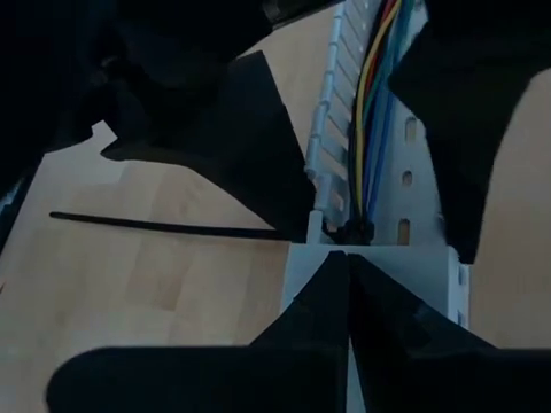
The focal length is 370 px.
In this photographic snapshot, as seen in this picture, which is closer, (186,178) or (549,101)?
(549,101)

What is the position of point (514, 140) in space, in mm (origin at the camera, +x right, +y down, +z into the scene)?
(93, -26, 136)

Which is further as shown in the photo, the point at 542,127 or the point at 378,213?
the point at 542,127

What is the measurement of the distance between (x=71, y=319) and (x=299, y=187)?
7.92 inches

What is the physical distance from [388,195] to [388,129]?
22 mm

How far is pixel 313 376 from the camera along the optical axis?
36 millimetres

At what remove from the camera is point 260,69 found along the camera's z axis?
101 mm

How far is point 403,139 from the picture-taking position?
0.111m

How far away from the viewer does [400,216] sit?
0.343 feet

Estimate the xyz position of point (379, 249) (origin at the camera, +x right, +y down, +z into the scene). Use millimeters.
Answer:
(28, 12, 98)

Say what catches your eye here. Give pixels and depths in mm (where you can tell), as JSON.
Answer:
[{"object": "cables", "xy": [373, 92]}, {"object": "ziptie", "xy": [172, 224], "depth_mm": 219}]

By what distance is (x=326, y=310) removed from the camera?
7.1cm

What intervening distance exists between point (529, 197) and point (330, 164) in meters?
0.078

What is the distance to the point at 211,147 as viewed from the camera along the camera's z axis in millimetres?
101

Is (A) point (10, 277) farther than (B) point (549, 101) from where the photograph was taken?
Yes

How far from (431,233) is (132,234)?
0.188 m

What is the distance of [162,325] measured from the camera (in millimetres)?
201

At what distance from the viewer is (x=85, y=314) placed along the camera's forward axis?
237 mm
